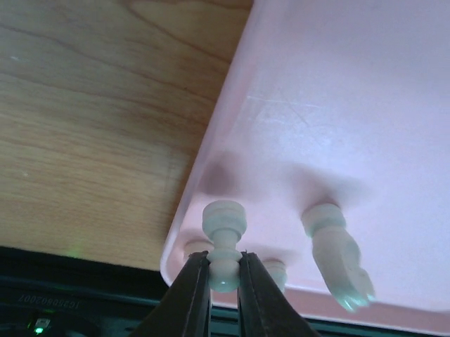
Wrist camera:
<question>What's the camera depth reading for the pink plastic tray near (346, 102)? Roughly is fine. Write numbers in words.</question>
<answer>eighty-five millimetres</answer>
